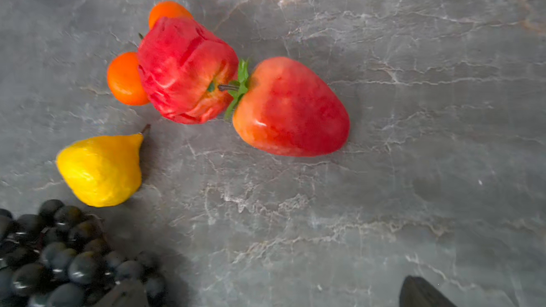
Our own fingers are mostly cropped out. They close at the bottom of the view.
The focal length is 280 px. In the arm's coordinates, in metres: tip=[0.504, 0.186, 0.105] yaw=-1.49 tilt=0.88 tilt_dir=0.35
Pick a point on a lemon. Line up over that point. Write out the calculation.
Lemon: at (98, 163)
Where the gripper would land: (317, 274)
Error right in the image ≈ -0.143 m
Error up in the image ≈ 0.064 m
Image right, in the arm's axes = (cos(yaw), sin(yaw)) = (cos(-1.49), sin(-1.49)) = (0.081, -0.997)
Image up, in the arm's axes = (-sin(yaw), cos(yaw)) = (0.997, 0.081)
Move = error right × image right + error up × image up = -0.143 × (0.081, -0.997) + 0.064 × (0.997, 0.081) = (0.052, 0.148) m
Target = tip + move = (0.504, 0.186) + (0.052, 0.148) = (0.556, 0.334) m
Distance to move = √(0.052² + 0.148²) = 0.157 m
Lined up to begin with (within 0.02 m)? 0.157 ≥ 0.02, so no
